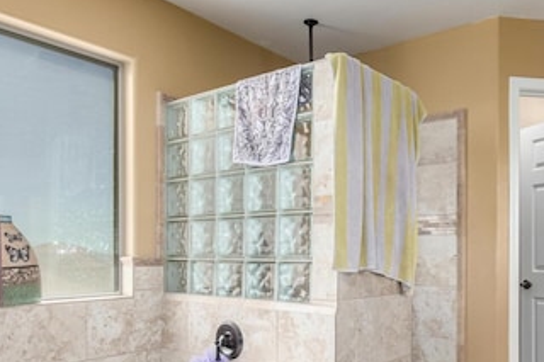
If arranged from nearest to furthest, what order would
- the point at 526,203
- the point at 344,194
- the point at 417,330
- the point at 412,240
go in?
the point at 344,194, the point at 412,240, the point at 417,330, the point at 526,203

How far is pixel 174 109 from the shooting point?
274cm

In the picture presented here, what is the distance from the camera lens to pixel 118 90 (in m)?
2.67

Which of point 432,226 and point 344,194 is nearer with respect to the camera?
point 344,194

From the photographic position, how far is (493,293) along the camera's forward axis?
8.48 ft

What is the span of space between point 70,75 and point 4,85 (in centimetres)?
30

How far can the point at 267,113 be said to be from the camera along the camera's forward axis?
7.30ft

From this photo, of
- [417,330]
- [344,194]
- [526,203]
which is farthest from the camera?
[526,203]

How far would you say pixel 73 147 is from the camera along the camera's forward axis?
2.49 m

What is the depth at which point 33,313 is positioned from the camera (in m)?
2.13

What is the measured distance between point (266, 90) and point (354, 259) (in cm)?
81

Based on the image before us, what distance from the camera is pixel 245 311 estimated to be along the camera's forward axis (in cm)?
214

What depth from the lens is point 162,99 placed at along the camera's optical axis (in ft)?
8.99

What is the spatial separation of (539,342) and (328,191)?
221 centimetres

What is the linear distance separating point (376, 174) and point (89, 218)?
135cm

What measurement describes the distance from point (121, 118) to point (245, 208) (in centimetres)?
81

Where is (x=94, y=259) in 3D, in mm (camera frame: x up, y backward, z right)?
(-378, -2484, -814)

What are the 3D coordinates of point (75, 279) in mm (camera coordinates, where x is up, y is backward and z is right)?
(-458, -2406, -873)

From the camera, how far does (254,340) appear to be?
2089 millimetres

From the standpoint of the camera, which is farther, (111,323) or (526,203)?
(526,203)

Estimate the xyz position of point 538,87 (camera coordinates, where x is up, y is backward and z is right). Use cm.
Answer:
(51, -272, 146)

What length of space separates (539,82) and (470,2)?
0.58m

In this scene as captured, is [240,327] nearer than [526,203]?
Yes
